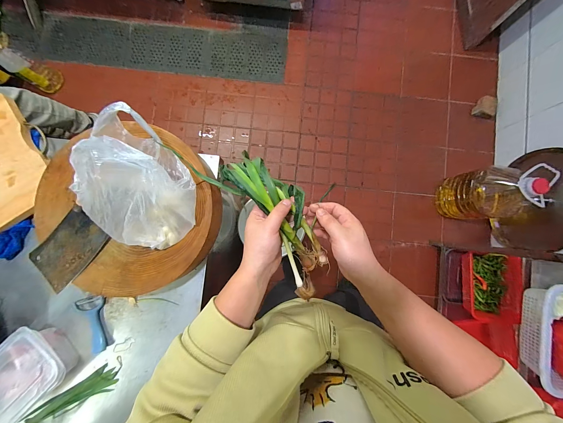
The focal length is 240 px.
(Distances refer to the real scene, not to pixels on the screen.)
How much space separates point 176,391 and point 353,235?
1.009 feet

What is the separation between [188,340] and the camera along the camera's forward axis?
328mm

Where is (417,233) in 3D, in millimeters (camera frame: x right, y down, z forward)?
(838, 138, 1478)

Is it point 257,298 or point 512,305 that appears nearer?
point 257,298

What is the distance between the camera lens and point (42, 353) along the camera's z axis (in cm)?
54.3

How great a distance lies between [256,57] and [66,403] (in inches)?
69.94

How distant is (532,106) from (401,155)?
0.668 meters

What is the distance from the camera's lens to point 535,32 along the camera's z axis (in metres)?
1.289

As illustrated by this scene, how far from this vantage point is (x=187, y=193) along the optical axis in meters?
0.468

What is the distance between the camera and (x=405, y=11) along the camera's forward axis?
5.208 feet

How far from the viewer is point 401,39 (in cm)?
156.0

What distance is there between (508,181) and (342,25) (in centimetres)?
133.4

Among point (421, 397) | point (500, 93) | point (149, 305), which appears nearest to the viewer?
point (421, 397)

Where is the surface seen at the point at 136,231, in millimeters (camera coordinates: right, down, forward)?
(-287, 40, 475)

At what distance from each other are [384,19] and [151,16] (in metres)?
1.536

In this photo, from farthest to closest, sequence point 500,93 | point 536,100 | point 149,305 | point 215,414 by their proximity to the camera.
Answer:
point 500,93 → point 536,100 → point 149,305 → point 215,414

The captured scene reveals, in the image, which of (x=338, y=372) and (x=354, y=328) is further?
(x=354, y=328)

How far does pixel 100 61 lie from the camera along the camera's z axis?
1.565 meters

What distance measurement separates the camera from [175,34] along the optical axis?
1.573m

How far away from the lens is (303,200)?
39.9cm

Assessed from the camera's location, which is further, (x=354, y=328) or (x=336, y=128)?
(x=336, y=128)

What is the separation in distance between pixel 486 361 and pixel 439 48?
1.877 meters

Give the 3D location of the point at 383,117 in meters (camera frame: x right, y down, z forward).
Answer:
(0.625, -0.577, 1.466)
